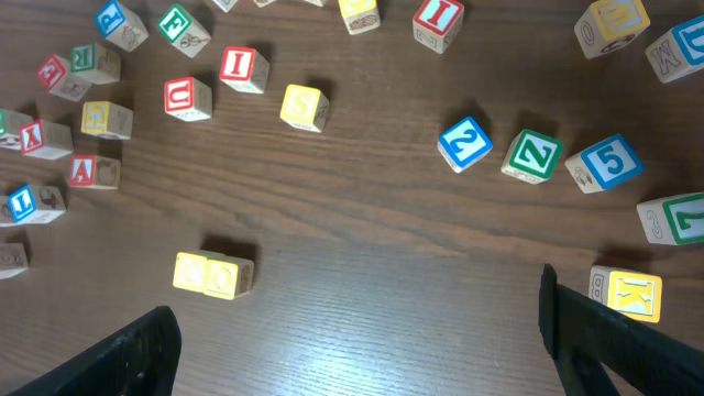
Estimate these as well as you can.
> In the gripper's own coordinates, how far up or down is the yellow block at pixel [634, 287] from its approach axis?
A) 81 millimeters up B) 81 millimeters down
B
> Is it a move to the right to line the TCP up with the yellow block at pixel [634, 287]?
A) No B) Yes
B
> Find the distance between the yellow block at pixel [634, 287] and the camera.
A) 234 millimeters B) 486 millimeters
A
